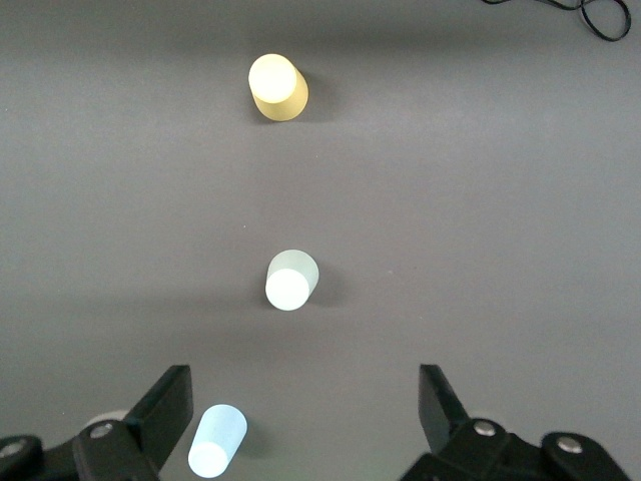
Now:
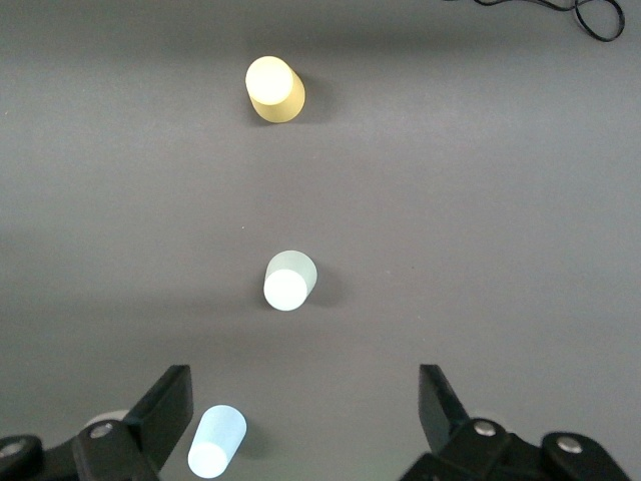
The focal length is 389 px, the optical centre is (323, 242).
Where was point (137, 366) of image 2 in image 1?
[138, 364]
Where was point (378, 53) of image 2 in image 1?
[382, 51]
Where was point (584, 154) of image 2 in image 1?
[588, 155]
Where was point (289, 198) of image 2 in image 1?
[292, 197]
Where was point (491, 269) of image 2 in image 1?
[493, 269]
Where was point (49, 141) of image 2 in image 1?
[50, 138]
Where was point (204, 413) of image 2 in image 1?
[205, 412]
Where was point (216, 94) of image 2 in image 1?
[219, 92]
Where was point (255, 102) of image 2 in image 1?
[258, 100]
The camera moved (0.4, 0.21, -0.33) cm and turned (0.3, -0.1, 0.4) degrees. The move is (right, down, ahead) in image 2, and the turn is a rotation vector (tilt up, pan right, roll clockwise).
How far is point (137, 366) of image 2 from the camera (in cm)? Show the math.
Match in image 1: (138, 364)
Lens distortion: small
Without the rotation = (138, 364) rotated by (-0.3, 0.1, -0.4) degrees = (139, 367)
Parallax in x = 139 - 137 = 2 px, too small to triangulate
Depth ~ 61.7 cm
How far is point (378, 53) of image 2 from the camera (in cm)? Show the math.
Match in image 1: (382, 51)
Lens distortion: small
Without the rotation = (382, 51) rotated by (-0.3, 0.1, -0.4) degrees = (381, 53)
Parallax in x = 381 - 378 = 3 px, too small to triangulate
Depth ~ 53.5 cm
